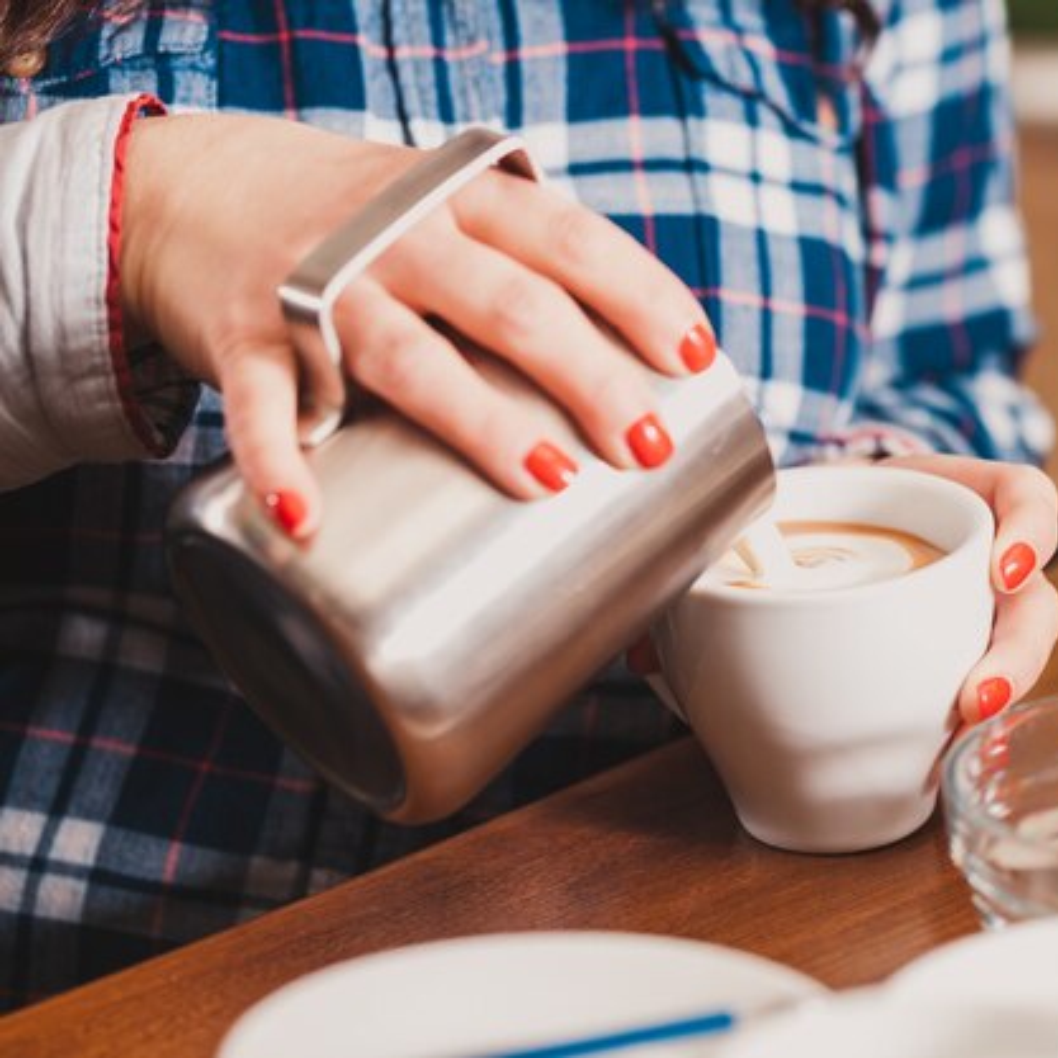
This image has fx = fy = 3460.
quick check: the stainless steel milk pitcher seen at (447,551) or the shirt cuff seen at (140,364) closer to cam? the stainless steel milk pitcher
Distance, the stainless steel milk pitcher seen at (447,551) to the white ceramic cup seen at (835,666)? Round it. about 4 inches
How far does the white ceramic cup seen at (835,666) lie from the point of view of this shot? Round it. about 31 inches
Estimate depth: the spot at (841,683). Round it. about 31 inches
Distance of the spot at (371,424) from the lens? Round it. about 29 inches
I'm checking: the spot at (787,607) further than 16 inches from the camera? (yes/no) yes
